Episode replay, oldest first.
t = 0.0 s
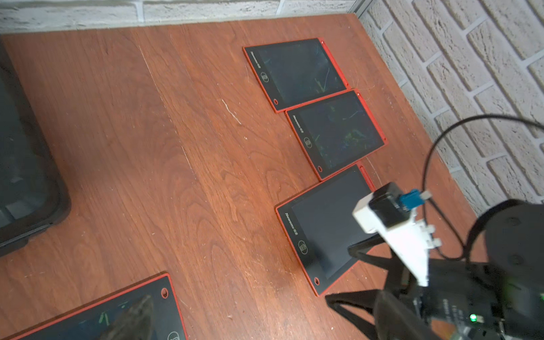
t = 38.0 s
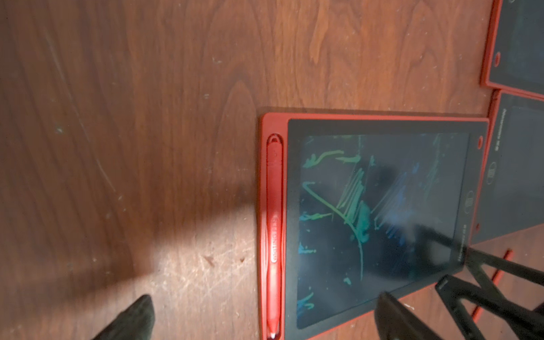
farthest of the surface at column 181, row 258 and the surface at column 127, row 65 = surface at column 181, row 258
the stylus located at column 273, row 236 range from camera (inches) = 5.1
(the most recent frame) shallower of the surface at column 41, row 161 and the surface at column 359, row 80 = surface at column 41, row 161
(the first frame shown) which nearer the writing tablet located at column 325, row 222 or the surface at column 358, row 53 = writing tablet located at column 325, row 222
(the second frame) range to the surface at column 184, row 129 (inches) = 4.1
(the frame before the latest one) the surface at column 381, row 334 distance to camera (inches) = 3.5
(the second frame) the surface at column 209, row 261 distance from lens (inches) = 4.7
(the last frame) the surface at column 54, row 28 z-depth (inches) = 3.2
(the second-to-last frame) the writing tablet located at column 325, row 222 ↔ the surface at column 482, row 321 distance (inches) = 8.2
